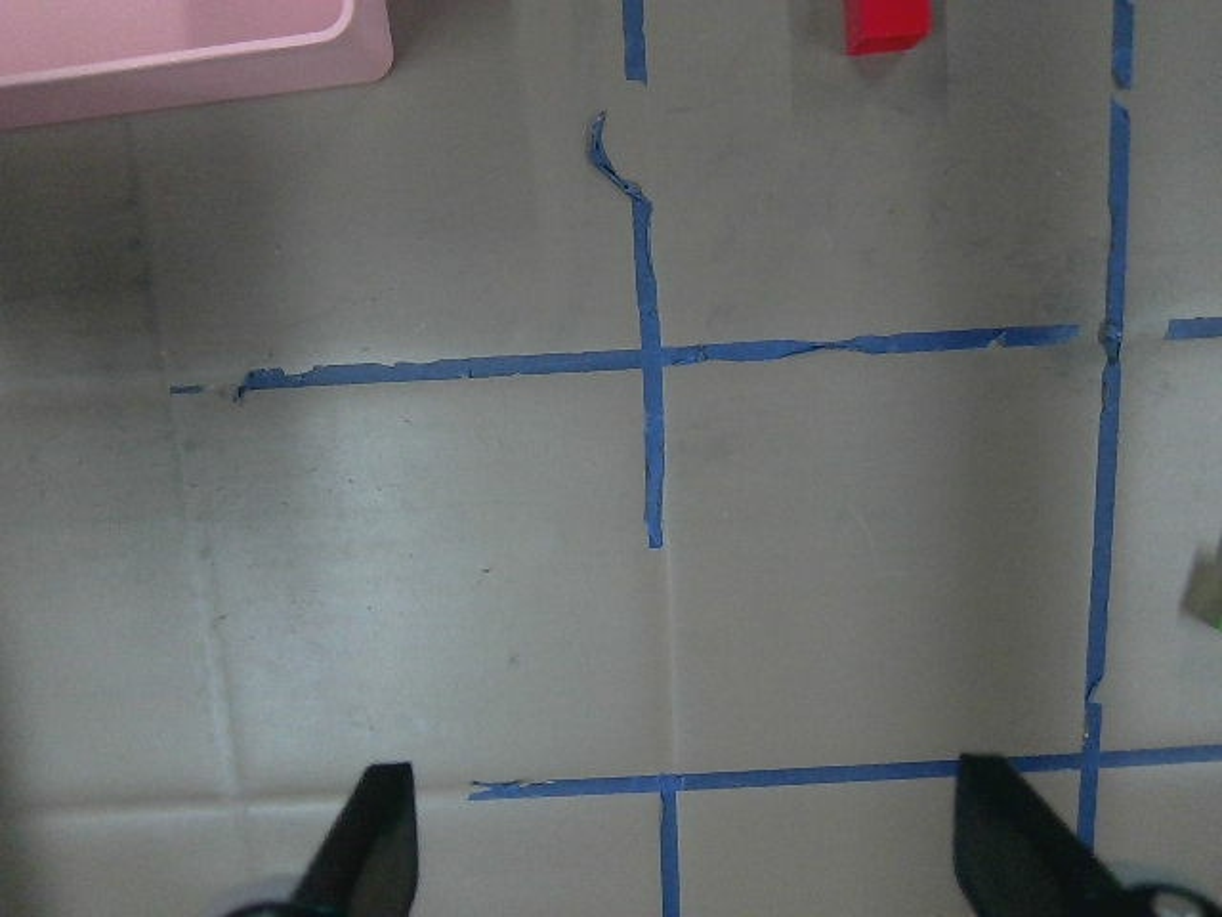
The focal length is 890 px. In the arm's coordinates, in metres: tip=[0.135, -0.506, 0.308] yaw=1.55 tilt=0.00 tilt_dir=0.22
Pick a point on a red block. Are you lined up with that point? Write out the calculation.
Red block: pixel (888, 33)
Where the gripper would land: (638, 499)
Gap right in the image ~ 0.115 m
Gap up in the image ~ 0.218 m
Image right, in the arm's axes = (cos(yaw), sin(yaw)) = (cos(1.55), sin(1.55)) = (0.021, 1.000)
Image up, in the arm's axes = (-sin(yaw), cos(yaw)) = (-1.000, 0.021)
Move = gap right * image right + gap up * image up = 0.115 * (0.021, 1.000) + 0.218 * (-1.000, 0.021) = (-0.216, 0.120) m
Target = tip + move = (0.135, -0.506) + (-0.216, 0.120) = (-0.081, -0.386) m
Length of the move = sqrt((-0.216)**2 + 0.120**2) = 0.247 m
Lined up (within 0.02 m)? 0.247 >= 0.02, so no
